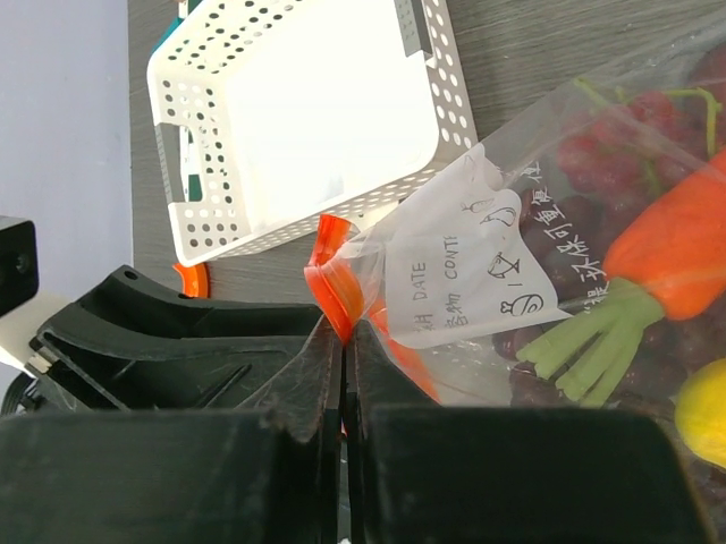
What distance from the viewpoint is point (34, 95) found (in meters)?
0.656

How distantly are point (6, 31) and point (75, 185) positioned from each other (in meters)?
0.209

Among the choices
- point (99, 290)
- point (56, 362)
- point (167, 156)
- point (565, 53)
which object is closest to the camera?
point (56, 362)

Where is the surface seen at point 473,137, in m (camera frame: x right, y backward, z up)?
(0.076, -0.337, 0.092)

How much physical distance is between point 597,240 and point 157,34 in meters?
0.626

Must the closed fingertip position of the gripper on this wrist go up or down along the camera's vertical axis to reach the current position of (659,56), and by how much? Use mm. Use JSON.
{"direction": "up", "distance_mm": 131}

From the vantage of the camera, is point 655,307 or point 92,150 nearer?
point 655,307

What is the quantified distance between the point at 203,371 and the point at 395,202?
22.1cm

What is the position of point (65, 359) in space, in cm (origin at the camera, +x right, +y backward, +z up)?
(-13.0, -21.1, -3.8)

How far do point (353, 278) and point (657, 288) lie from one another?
0.134 meters

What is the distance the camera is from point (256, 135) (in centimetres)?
50.2

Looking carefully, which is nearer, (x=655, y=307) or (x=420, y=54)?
(x=655, y=307)

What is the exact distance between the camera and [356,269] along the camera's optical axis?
0.138 meters

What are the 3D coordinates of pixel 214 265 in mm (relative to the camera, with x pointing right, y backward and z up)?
(-175, -574, 7)

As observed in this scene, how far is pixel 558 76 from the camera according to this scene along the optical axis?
30.9 cm

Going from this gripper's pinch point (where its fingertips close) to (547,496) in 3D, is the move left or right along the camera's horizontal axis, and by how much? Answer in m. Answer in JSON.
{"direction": "right", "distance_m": 0.018}

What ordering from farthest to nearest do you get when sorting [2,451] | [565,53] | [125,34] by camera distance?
[125,34] → [565,53] → [2,451]

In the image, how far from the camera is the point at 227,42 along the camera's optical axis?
463 millimetres

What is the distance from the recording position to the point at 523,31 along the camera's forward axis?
0.322 m

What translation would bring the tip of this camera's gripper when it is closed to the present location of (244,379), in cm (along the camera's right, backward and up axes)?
(-4.9, -7.7, -3.2)

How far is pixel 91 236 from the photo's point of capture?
0.737m

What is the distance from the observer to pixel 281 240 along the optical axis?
46.7 cm

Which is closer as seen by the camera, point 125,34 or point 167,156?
point 167,156

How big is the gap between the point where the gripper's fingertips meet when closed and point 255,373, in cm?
9.4

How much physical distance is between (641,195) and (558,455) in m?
0.212

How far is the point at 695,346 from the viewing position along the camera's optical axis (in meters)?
0.192

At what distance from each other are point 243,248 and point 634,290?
0.322m
